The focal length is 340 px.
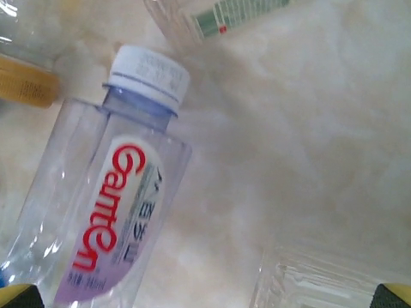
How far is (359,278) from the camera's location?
14.5 centimetres

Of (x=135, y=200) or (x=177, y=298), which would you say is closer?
(x=135, y=200)

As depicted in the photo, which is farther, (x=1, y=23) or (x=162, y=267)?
(x=1, y=23)

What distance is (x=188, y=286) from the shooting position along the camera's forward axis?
0.517 ft

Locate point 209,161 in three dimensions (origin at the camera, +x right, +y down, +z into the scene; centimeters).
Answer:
(0.2, 0.4, 16.3)

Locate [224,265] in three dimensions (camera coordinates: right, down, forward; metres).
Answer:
(0.009, 0.052, 0.156)

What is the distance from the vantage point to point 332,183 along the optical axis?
15.2 cm

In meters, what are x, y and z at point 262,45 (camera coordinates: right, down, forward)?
(0.027, -0.052, 0.166)

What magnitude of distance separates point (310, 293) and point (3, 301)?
122mm

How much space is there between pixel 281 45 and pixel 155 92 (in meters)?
0.07

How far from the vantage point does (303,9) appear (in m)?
0.17

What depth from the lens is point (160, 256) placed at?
16.1 cm

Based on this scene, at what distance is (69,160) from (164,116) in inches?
1.56

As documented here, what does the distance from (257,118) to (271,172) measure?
1.06 inches

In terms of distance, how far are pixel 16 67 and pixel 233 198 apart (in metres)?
0.12

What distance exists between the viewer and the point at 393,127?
151 mm

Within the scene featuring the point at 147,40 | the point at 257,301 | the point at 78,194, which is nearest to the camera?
the point at 78,194

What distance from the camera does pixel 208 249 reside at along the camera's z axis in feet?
0.52

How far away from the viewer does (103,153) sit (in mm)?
118

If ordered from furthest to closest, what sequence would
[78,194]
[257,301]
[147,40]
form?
[147,40] → [257,301] → [78,194]

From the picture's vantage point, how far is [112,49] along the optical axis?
180 mm

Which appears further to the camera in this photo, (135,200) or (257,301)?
(257,301)

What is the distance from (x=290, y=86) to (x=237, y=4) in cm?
4.5
